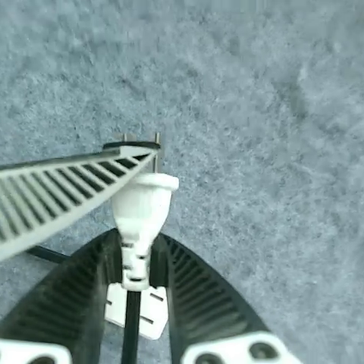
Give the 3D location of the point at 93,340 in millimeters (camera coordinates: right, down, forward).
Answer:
(-23, 42, 91)

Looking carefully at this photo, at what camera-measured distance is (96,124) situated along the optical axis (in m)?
0.205

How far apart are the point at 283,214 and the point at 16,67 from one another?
0.598 feet

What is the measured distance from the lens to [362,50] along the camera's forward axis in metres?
0.213

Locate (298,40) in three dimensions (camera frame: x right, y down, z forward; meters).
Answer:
(0.071, -0.086, 0.214)

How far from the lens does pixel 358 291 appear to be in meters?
0.193

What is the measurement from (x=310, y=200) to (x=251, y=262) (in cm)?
4.8

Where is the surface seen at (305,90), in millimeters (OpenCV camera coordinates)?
(74, -55, 210)

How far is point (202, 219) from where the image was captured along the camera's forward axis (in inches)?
7.75

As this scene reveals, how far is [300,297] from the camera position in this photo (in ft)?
0.633

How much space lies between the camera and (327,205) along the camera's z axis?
0.196 meters

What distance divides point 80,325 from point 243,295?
128mm

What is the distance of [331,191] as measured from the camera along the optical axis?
0.644 ft

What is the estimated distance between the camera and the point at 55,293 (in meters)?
0.092

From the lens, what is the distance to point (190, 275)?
0.346ft

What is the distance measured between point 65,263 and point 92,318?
2.2 centimetres

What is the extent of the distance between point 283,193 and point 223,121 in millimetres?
55

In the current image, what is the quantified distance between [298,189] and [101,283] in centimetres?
13.2
